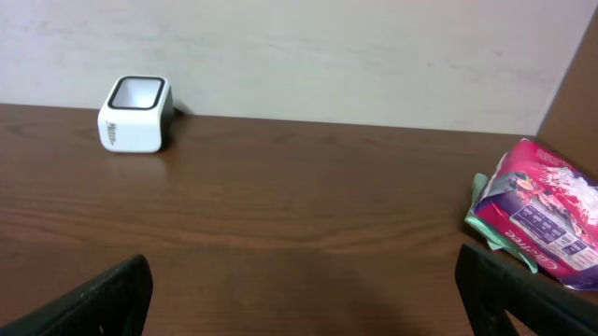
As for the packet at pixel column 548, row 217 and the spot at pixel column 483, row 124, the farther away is the spot at pixel column 483, row 124.
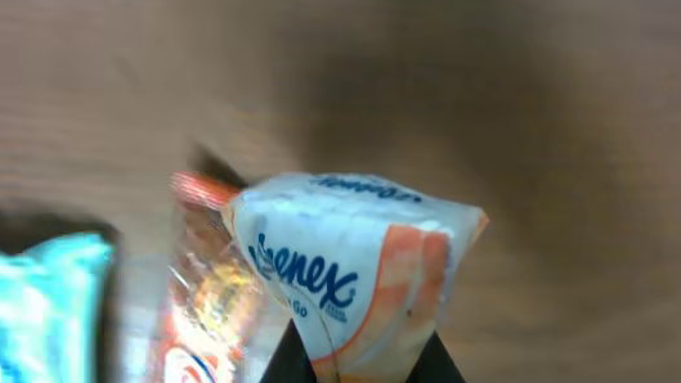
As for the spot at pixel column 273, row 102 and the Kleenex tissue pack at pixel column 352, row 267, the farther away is the spot at pixel column 273, row 102.
